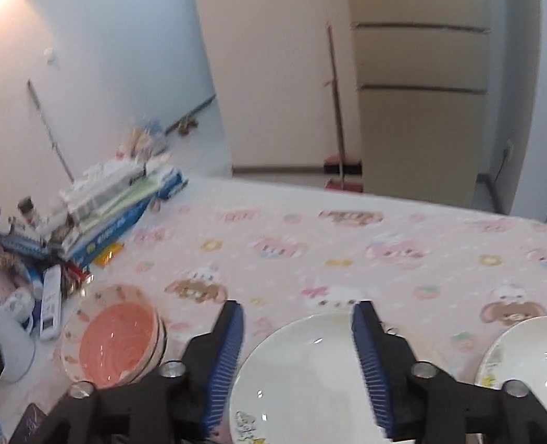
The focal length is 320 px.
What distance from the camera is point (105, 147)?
245.6cm

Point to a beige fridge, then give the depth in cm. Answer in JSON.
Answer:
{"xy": [418, 32], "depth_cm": 90.8}

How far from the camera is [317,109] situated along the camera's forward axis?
1.715m

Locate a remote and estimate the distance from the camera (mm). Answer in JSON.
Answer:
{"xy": [50, 302], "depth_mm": 415}

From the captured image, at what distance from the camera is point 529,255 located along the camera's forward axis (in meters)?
0.351

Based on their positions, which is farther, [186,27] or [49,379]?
[186,27]

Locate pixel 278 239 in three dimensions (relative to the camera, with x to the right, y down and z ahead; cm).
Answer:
(0.7, 2.6, 47.9)

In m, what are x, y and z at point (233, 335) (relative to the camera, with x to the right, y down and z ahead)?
(-0.014, 0.039, 0.103)

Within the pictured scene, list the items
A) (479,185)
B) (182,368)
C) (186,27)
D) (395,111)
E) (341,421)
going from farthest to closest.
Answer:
(186,27), (479,185), (395,111), (341,421), (182,368)

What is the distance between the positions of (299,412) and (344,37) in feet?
4.709

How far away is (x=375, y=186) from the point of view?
1374 mm

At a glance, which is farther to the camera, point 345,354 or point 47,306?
point 47,306

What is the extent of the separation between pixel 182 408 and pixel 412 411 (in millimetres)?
57

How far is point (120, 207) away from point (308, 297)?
39.7 centimetres

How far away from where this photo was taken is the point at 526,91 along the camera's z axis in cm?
98.8

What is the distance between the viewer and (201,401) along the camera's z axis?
0.071 m

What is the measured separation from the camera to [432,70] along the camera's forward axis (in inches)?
38.55

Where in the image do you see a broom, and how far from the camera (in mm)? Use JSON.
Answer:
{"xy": [337, 104], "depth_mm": 1454}

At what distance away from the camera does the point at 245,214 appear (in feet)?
1.794

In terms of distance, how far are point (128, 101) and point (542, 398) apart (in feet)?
10.521

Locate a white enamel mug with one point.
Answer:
[4, 338]
